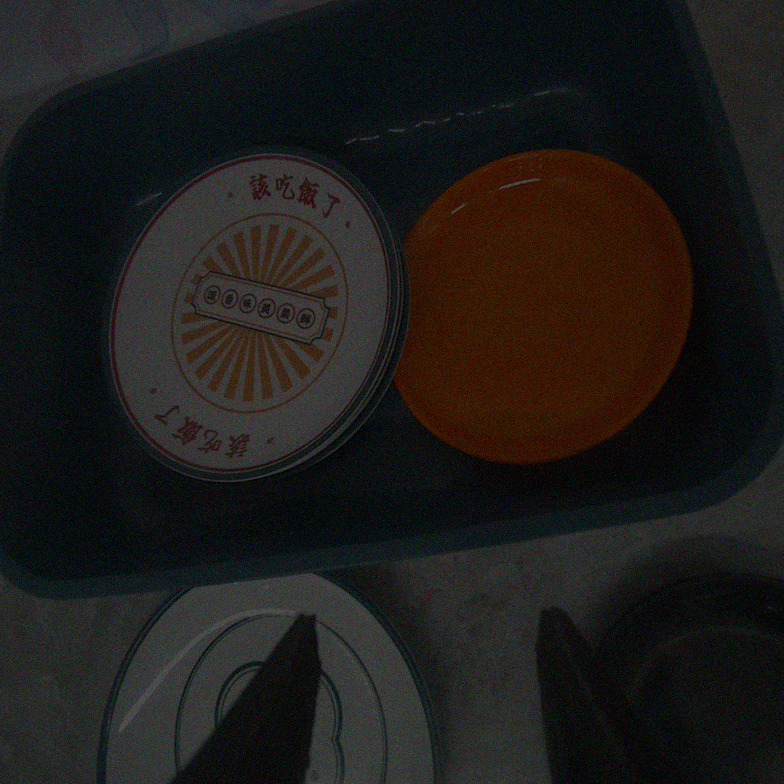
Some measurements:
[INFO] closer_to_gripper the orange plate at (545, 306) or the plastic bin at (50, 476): orange plate
